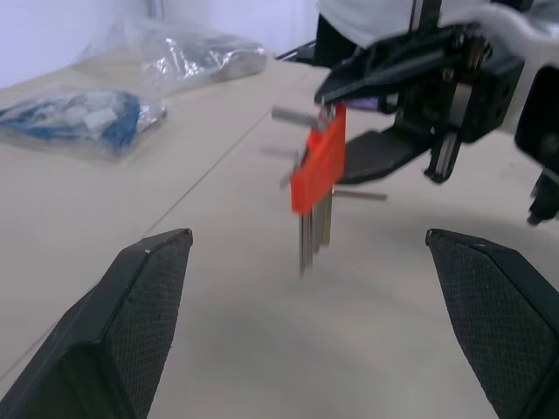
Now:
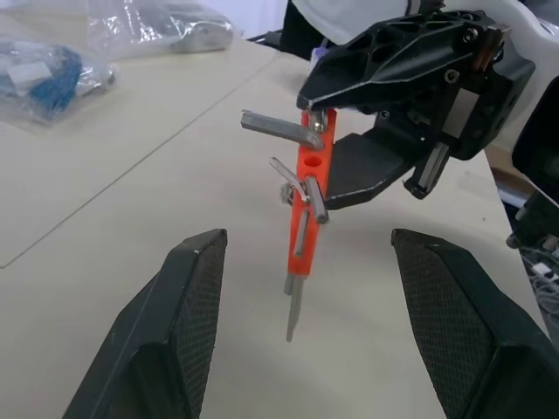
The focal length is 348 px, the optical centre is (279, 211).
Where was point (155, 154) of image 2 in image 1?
[207, 175]
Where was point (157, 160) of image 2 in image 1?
[209, 181]
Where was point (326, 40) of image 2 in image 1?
[355, 49]
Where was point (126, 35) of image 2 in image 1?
[173, 73]
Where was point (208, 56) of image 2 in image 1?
[245, 80]
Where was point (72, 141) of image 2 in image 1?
[137, 172]
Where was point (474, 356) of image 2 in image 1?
on the gripper
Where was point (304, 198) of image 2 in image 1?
moved
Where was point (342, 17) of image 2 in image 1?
[369, 25]
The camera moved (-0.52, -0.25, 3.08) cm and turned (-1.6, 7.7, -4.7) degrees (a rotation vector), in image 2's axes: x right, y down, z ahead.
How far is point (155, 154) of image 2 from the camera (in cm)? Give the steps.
Match in image 1: (207, 175)
Lens distortion: small
Corrected for the turn = (207, 175) rotated by (1.6, -7.7, 4.7) degrees = (160, 156)
Shift in x = 160 − 155 = 5 px, too small to triangulate
Depth ≈ 34.2 cm
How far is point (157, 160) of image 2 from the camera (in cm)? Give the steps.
Match in image 1: (209, 181)
Lens distortion: small
Corrected for the turn = (209, 181) rotated by (1.6, -7.7, 4.7) degrees = (162, 162)
Shift in x = 162 − 157 = 5 px, too small to triangulate
Depth ≈ 33.5 cm
